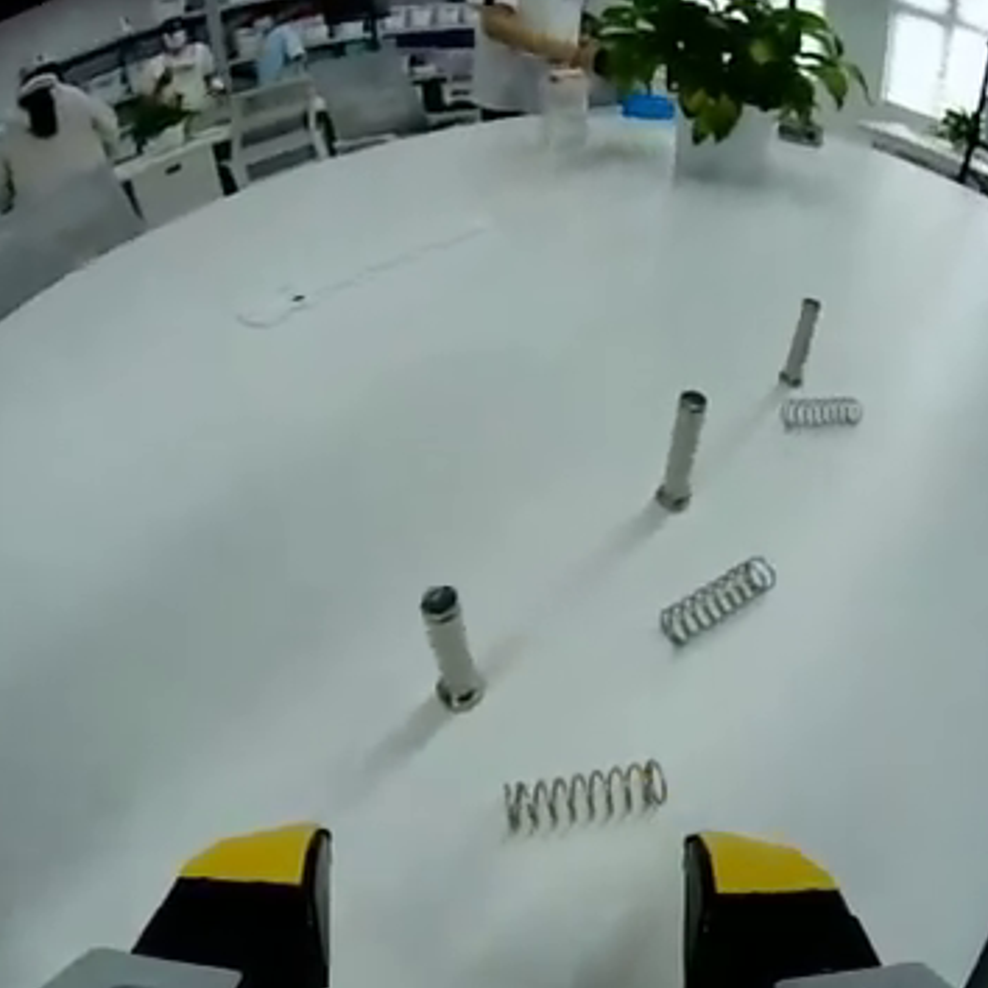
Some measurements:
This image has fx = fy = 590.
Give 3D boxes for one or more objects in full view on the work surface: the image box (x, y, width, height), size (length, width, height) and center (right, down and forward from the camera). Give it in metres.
1. metal pin: [421, 586, 65, 126]; [0.014, 0.010, 0.058]; [-0.013, 0.053, 0.184] m

